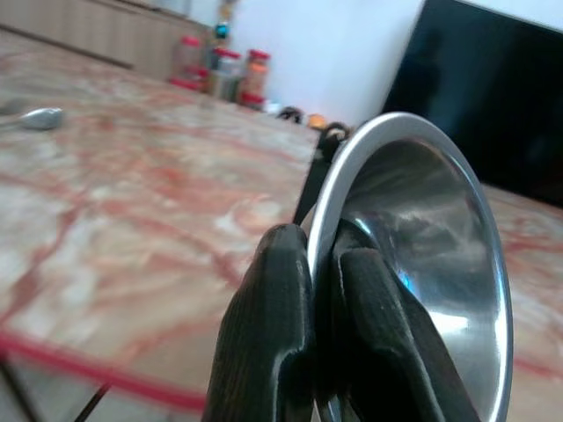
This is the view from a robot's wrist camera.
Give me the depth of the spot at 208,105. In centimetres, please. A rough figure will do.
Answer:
Approximately 86 centimetres.
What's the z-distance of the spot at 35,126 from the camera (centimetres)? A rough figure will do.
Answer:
45 centimetres.
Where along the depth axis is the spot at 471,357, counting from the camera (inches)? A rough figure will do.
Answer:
It's roughly 6 inches from the lens.
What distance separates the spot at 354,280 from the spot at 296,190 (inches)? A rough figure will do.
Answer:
They're about 18 inches apart.
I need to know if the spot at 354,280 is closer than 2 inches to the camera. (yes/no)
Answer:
No.
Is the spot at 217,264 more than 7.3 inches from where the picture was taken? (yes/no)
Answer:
Yes.
